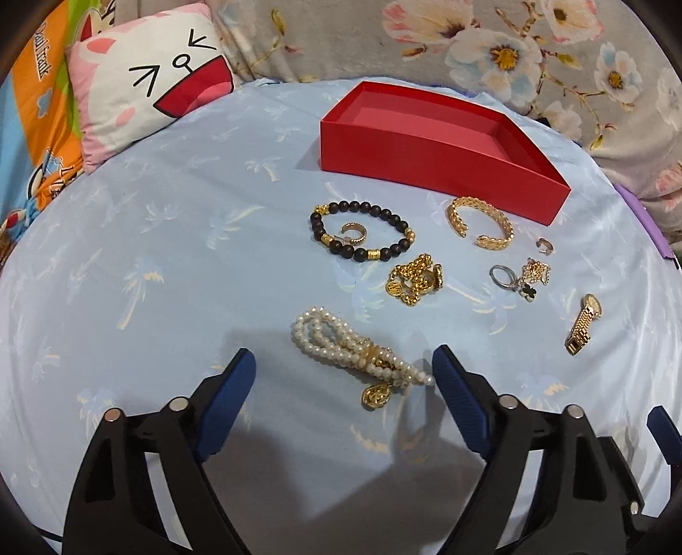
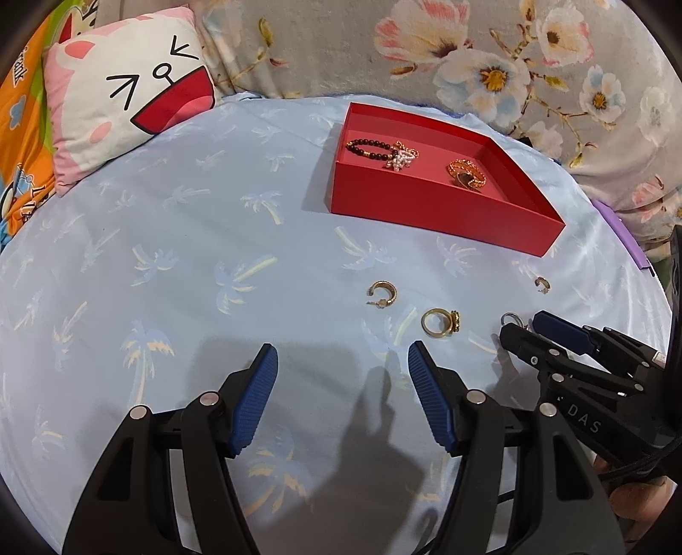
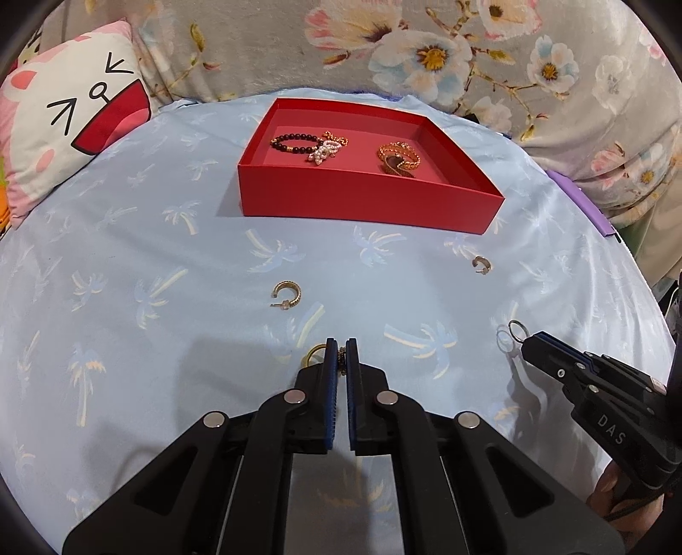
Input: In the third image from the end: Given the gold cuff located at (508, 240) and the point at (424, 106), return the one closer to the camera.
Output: The gold cuff located at (508, 240)
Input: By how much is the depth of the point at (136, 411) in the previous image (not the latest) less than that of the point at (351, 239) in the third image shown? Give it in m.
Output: 0.153 meters
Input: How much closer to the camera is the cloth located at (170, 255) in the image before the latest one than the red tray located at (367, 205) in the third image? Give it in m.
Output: 0.042 meters
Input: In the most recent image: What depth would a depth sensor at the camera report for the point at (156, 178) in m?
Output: Roughly 0.237 meters
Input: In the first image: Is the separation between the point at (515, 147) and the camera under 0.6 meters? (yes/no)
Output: Yes
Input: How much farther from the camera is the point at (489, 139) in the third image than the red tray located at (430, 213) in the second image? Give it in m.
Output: 0.215 meters
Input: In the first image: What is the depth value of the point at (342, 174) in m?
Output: Roughly 0.227 meters
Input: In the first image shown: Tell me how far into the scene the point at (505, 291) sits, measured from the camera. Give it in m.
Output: Roughly 0.151 meters
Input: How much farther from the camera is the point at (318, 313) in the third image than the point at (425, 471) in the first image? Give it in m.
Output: 0.073 meters
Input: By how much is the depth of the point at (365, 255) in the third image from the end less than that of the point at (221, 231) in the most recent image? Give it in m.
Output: 0.038 meters
